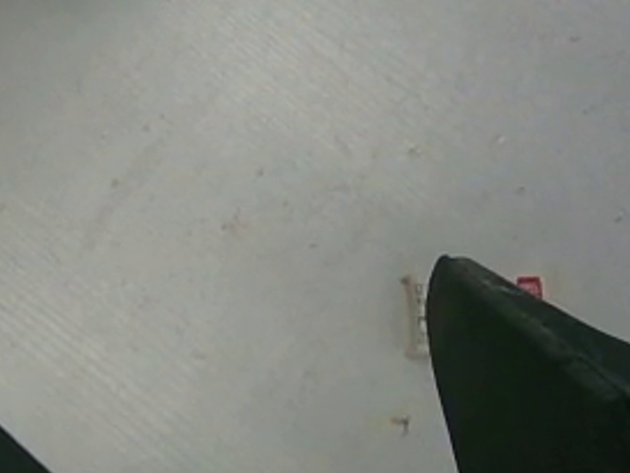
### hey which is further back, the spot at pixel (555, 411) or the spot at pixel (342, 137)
spot at pixel (342, 137)

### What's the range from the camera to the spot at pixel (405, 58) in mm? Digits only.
370

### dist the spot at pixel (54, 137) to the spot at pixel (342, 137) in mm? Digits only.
120

